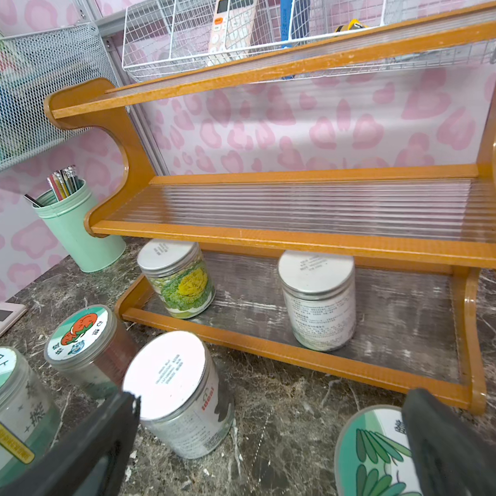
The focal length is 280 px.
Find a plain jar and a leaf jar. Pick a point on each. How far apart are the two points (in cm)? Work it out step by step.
Plain jar: pixel (317, 296), depth ≈ 28.7 cm
Leaf jar: pixel (371, 451), depth ≈ 20.2 cm
Gap across the image ≈ 9.4 cm
Depth gap = 28.7 - 20.2 = 8.5 cm
Straight-line distance = sqrt(gap across the image^2 + depth gap^2) = sqrt(9.4^2 + 8.5^2) = 12.7 cm
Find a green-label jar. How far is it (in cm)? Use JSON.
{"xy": [179, 279], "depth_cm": 38.5}
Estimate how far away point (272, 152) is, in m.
0.65
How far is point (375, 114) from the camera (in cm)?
50.8
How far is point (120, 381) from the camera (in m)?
0.38
